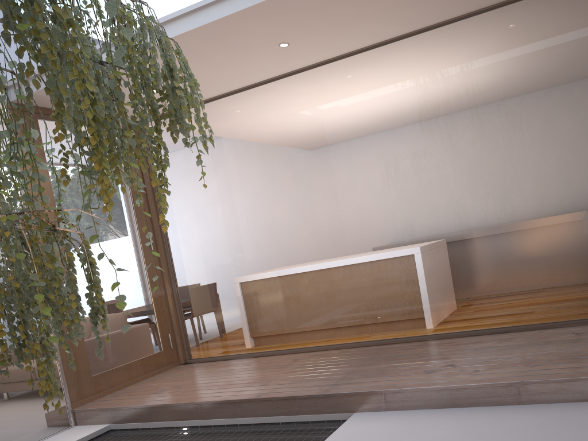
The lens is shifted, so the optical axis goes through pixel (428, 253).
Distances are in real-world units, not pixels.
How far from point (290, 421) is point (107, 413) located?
1673 mm

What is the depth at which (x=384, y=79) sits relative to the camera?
154 inches

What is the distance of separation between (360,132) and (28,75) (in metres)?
3.01

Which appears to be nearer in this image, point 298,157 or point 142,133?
point 142,133

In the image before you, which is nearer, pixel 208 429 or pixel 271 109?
pixel 208 429

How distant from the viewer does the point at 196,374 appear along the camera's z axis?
430 centimetres

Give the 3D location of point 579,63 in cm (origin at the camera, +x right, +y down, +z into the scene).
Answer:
(104, -135, 344)

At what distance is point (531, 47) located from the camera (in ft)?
11.6

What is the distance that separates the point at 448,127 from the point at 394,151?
49 cm

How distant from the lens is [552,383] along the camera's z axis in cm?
261

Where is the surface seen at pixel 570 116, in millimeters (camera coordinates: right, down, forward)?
(1001, -993, 3502)

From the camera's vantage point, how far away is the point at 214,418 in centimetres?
340

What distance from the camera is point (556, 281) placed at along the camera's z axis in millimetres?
3660

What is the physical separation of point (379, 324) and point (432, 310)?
0.51 metres

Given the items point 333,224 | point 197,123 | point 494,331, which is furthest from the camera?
point 333,224

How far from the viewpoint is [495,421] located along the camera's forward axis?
2534mm

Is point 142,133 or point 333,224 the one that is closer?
point 142,133

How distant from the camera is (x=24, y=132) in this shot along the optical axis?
1446mm

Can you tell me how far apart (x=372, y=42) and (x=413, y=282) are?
197 cm

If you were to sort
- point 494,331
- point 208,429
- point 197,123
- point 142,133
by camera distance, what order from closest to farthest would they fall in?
point 142,133 → point 197,123 → point 208,429 → point 494,331

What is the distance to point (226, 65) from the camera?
12.5ft

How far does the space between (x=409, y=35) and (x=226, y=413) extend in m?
3.11

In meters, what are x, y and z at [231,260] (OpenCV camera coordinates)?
(-1.89, 0.07, 4.61)
